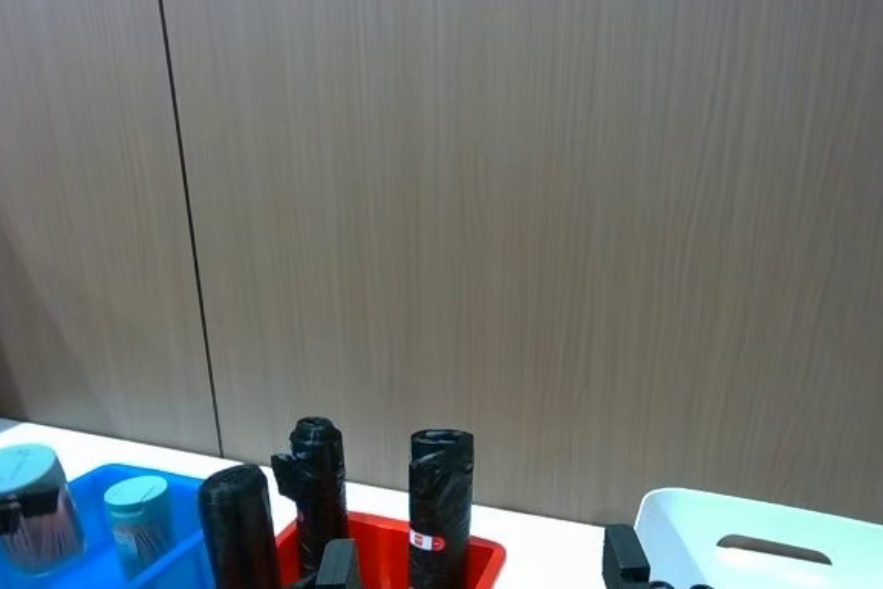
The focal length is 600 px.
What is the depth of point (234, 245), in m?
0.654
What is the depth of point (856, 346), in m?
0.489
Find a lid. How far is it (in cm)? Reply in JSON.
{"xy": [127, 497], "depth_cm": 49.7}
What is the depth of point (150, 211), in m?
0.669
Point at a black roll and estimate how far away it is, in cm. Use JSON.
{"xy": [441, 467], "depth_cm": 41.5}
